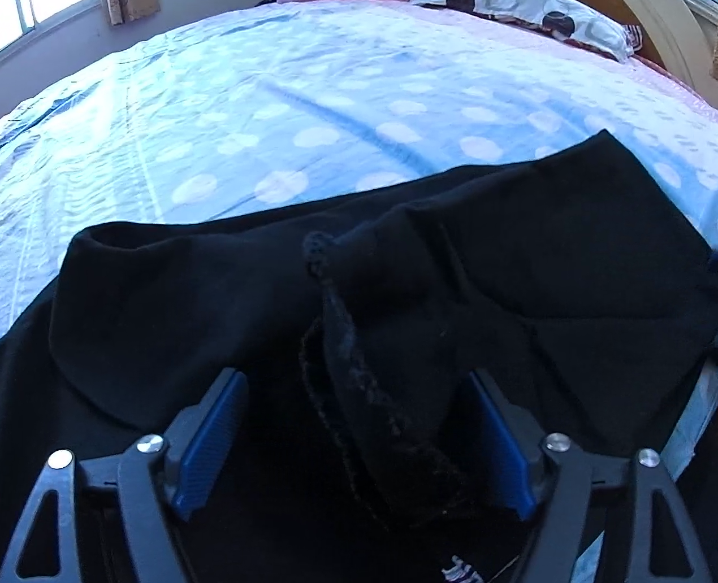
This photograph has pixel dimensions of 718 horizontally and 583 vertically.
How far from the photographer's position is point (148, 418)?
3.83 inches

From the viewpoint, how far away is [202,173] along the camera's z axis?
0.669 ft

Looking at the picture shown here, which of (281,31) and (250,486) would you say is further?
(281,31)

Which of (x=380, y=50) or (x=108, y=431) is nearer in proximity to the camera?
(x=108, y=431)

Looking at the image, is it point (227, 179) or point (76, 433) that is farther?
point (227, 179)

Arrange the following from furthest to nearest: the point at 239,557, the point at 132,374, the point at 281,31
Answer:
the point at 281,31 → the point at 132,374 → the point at 239,557

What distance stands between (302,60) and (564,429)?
0.428m

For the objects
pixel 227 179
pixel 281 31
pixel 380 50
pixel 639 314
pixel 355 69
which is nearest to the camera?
pixel 639 314

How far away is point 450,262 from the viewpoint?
0.407ft

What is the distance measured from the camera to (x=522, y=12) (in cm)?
56.1

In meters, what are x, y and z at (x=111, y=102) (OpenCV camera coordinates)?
(-0.349, -0.265, 0.342)

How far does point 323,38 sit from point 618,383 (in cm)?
54.8

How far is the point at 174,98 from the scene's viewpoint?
310 millimetres

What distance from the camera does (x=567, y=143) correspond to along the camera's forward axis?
0.217 m

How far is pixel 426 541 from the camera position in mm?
82

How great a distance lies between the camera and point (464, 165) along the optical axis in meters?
0.181

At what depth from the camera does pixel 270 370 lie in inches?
4.38

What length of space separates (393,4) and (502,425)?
1.002 m

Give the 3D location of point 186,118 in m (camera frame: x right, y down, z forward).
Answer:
(-0.162, -0.162, 0.267)

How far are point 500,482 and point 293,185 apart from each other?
0.175 m

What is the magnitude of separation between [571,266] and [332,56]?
370 mm

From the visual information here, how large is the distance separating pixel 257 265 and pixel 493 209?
0.331ft

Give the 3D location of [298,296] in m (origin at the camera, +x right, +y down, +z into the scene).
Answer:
(-0.021, 0.002, 0.121)
